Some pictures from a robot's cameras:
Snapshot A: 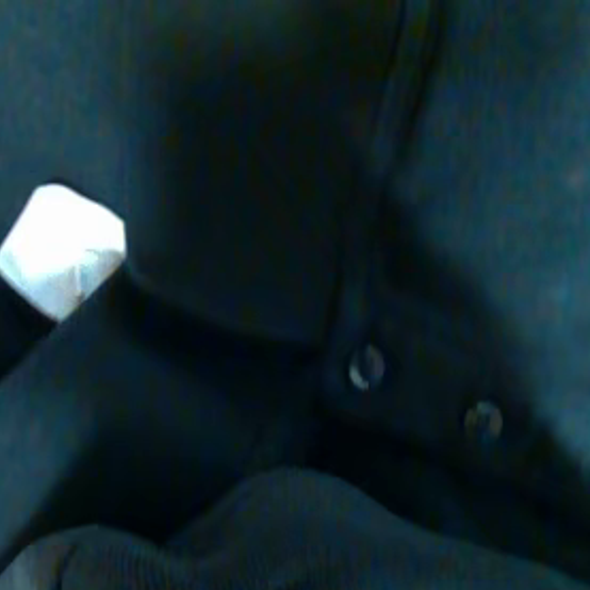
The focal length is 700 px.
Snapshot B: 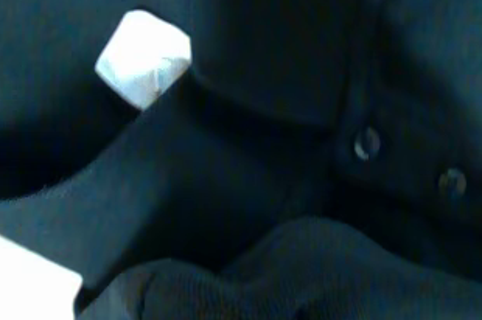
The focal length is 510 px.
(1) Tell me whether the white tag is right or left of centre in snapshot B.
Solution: left
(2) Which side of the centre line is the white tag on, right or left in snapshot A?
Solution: left
